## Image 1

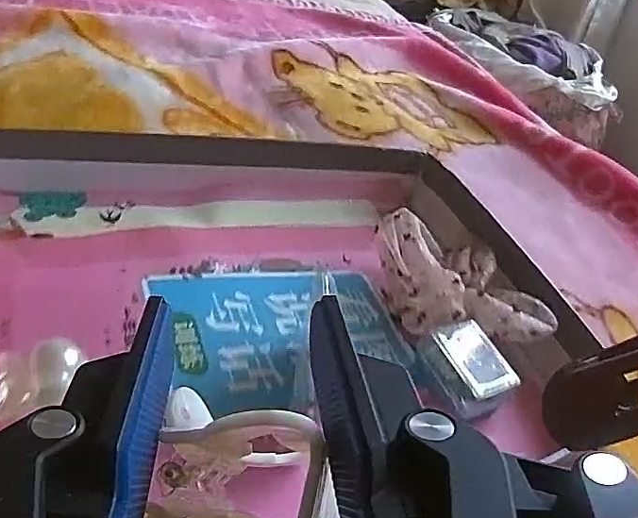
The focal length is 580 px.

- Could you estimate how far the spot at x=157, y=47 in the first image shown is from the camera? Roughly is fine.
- Roughly 48 centimeters.
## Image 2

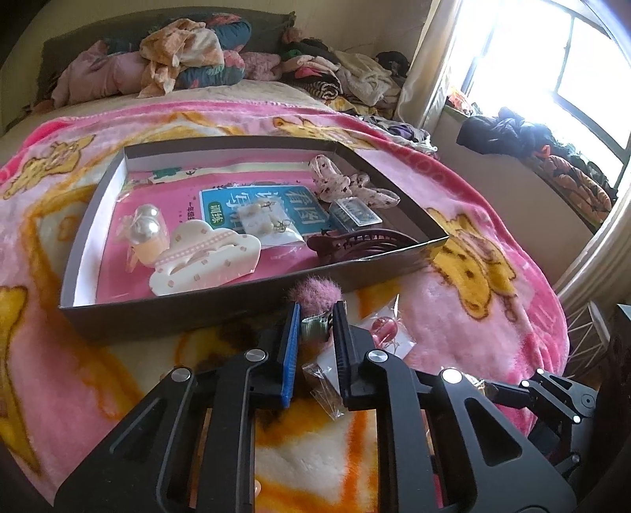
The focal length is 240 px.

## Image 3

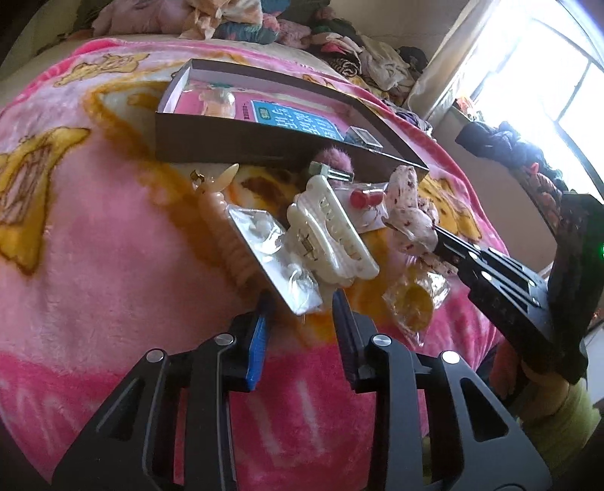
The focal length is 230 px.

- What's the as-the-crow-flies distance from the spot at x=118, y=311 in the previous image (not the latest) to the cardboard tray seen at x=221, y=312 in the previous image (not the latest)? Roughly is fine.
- My estimate is 6 centimeters.
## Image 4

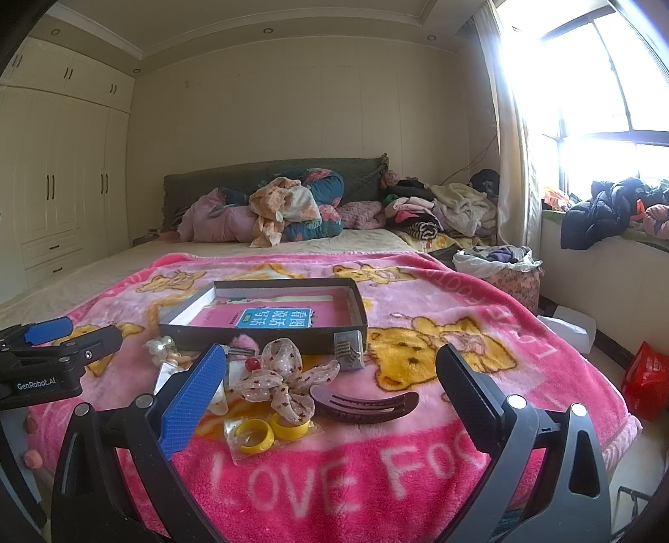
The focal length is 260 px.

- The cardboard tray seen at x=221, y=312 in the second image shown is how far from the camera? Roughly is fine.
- Approximately 12 centimeters.
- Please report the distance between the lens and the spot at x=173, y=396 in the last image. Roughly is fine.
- It's about 7 centimeters away.
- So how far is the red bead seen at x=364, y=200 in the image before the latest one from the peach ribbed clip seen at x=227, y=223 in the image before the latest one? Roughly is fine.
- My estimate is 11 centimeters.
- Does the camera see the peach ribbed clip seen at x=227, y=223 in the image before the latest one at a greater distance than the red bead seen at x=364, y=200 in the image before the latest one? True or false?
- false
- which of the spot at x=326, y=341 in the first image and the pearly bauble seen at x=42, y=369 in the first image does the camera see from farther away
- The pearly bauble seen at x=42, y=369 in the first image sits farther back.
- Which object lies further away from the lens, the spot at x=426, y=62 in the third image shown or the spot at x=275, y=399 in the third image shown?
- Probably the spot at x=426, y=62 in the third image shown.
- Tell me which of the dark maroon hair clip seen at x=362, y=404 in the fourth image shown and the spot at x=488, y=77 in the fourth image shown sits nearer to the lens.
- The closer one is the dark maroon hair clip seen at x=362, y=404 in the fourth image shown.
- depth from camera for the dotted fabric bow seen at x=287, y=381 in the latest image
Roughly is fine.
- The camera is 25 centimeters from the dotted fabric bow seen at x=287, y=381 in the latest image.
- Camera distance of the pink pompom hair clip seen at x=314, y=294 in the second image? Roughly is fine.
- Close to 13 centimeters.
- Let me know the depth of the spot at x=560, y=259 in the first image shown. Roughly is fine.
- It's roughly 41 centimeters from the lens.
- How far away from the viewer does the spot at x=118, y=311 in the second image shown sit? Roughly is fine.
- Roughly 9 centimeters from the viewpoint.
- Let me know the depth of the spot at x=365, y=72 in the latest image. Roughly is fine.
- Roughly 206 centimeters.
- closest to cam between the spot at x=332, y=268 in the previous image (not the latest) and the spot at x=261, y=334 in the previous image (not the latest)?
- The spot at x=261, y=334 in the previous image (not the latest), by the look of it.
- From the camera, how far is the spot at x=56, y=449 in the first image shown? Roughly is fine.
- Approximately 7 centimeters.
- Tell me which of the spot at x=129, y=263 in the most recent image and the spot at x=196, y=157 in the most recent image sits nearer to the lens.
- The nearer one is the spot at x=129, y=263 in the most recent image.
